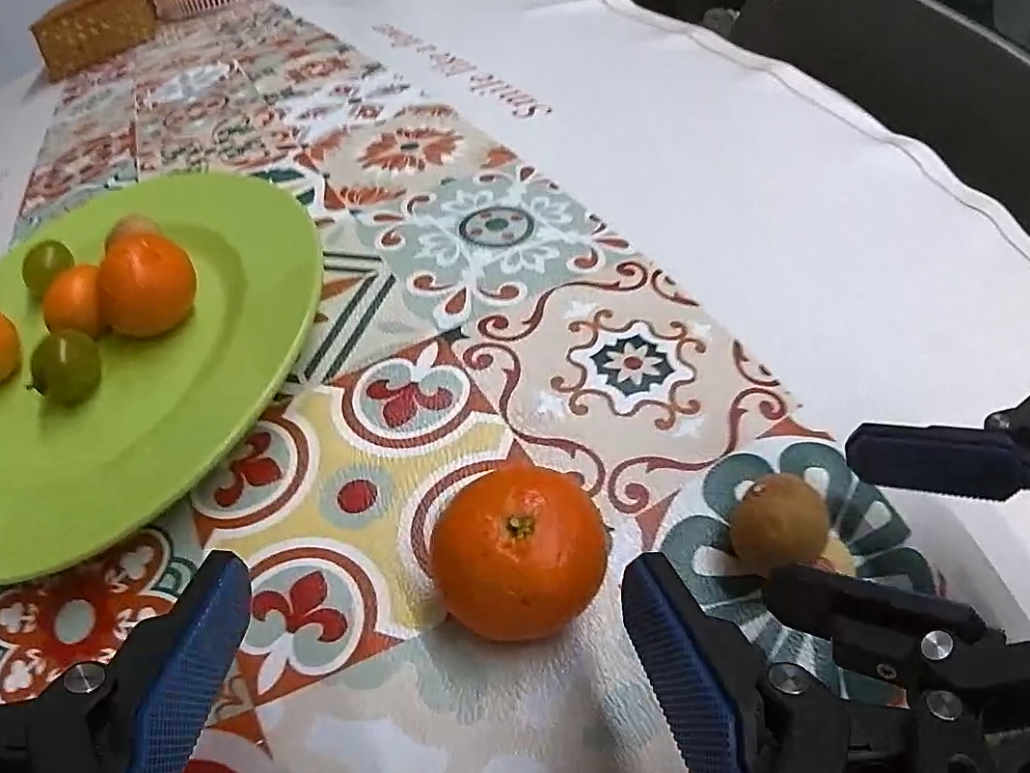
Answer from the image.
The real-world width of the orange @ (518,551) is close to 4 cm.
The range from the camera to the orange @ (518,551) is 12 cm.
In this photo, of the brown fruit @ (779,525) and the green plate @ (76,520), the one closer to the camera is the brown fruit.
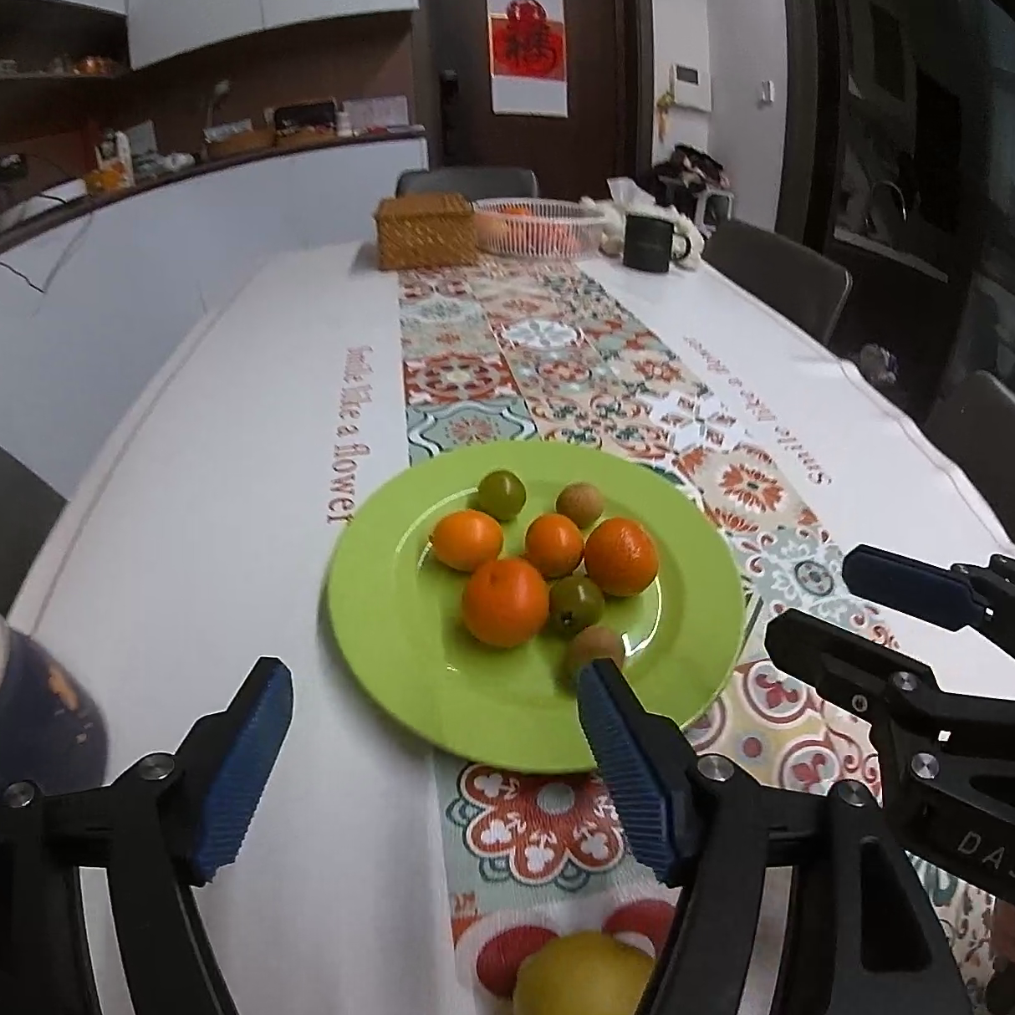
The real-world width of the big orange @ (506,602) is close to 4 cm.
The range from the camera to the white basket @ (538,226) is 71 cm.
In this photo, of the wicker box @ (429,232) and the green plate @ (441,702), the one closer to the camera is the green plate.
